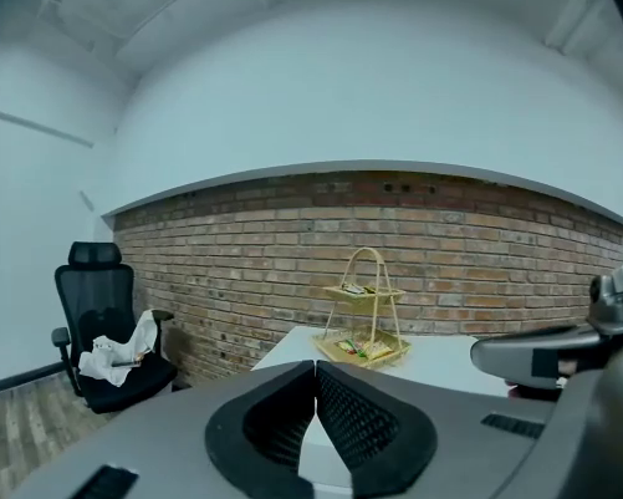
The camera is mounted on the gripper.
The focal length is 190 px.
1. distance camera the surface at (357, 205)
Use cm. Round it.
77 centimetres
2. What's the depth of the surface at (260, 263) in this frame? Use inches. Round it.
34 inches
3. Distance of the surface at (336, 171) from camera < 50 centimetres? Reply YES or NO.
NO
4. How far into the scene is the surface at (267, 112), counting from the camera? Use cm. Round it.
76 centimetres
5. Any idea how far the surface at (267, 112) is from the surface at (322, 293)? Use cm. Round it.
85 centimetres
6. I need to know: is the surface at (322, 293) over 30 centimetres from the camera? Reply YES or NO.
YES
